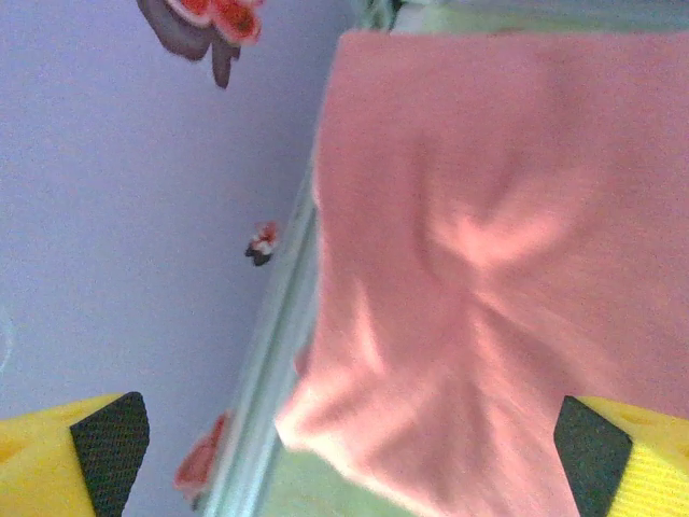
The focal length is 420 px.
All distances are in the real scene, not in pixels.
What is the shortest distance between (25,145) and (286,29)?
17.8 cm

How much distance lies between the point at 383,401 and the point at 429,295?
40 millimetres

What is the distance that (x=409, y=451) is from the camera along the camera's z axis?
0.150 m

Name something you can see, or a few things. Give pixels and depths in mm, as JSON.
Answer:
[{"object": "pink shirt", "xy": [495, 248], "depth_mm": 140}]

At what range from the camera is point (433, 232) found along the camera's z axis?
142mm

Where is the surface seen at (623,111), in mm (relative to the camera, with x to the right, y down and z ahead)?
(93, -49, 140)

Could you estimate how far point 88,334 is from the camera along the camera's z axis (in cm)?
19.2

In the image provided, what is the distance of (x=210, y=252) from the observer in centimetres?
26.0

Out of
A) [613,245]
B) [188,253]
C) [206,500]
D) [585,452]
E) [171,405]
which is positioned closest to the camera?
[585,452]

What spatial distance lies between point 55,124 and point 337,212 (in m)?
0.108

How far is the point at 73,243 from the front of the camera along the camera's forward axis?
6.78 inches

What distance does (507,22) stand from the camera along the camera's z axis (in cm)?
28.9

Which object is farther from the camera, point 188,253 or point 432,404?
point 188,253

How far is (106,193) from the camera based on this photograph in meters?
0.180

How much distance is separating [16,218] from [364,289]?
126 millimetres

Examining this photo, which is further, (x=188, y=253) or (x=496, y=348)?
(x=188, y=253)

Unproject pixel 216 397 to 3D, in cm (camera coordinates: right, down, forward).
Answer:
(-9.6, 10.5, 31.6)

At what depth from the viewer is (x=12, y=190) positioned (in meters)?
0.145
